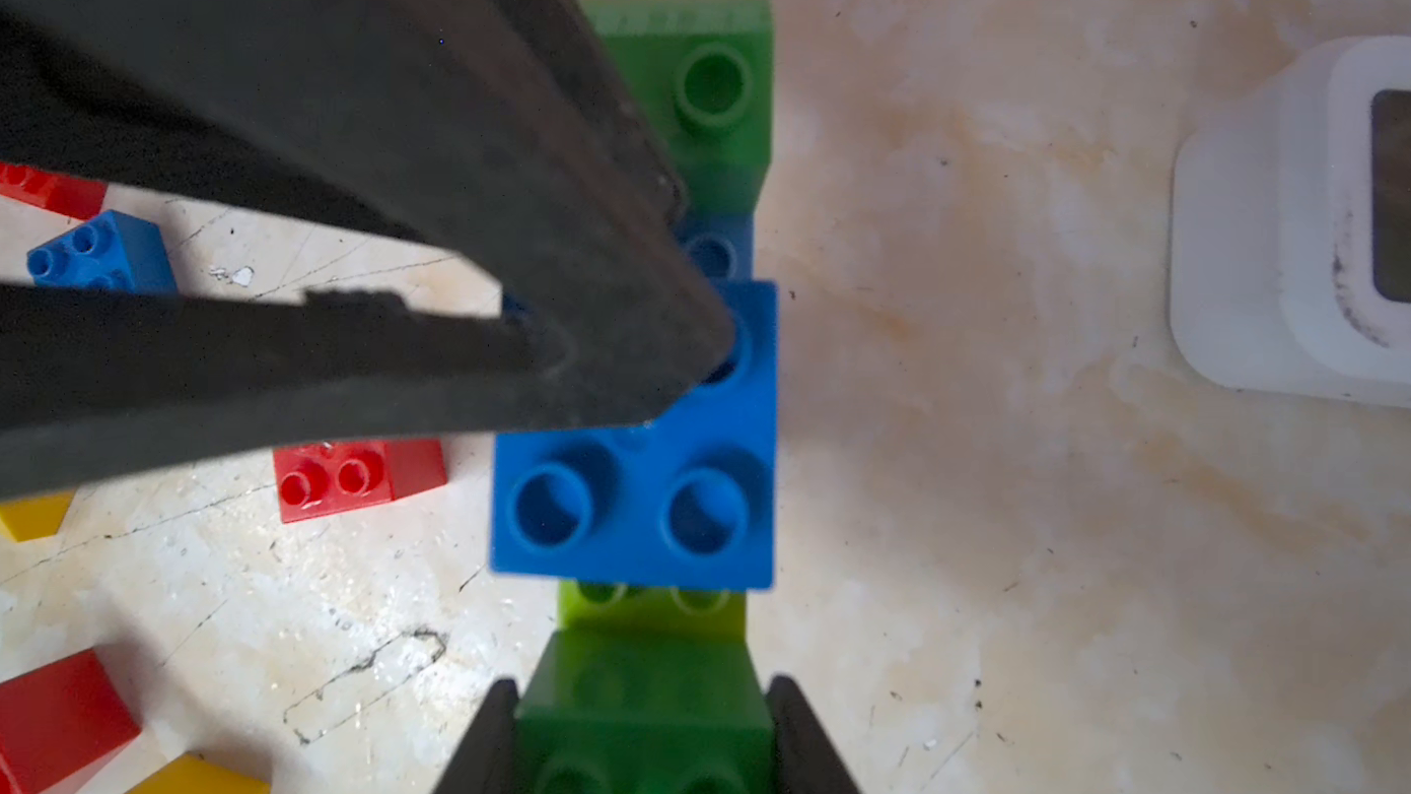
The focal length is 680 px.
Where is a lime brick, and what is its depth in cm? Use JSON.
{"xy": [651, 605], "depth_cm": 10.6}
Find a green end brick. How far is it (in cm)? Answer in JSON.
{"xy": [642, 784], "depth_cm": 8.1}
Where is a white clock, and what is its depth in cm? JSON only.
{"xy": [1410, 225], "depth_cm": 14.8}
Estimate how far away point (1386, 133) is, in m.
0.151
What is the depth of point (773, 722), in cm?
8.6
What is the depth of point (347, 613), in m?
0.214
